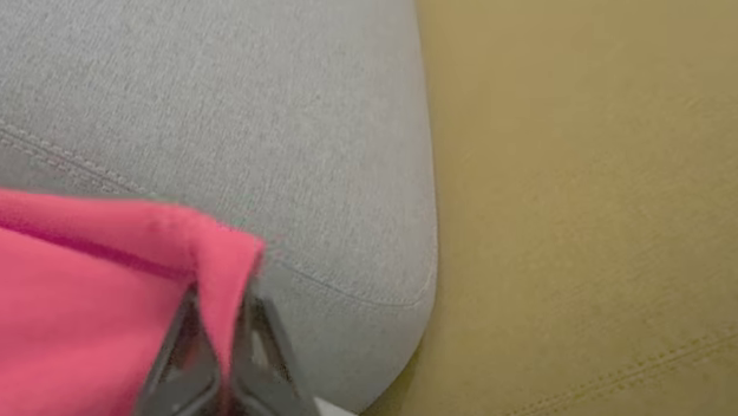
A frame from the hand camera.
[INFO] distance camera to the surface at 531,244: 46.3 cm
[INFO] distance camera to the surface at 422,188: 48.1 cm
[INFO] distance camera to the surface at 239,215: 34.7 cm
[INFO] distance camera to the surface at 443,59: 70.9 cm
[INFO] distance camera to the surface at 327,184: 40.1 cm
[INFO] distance camera to the surface at 190,40: 38.4 cm
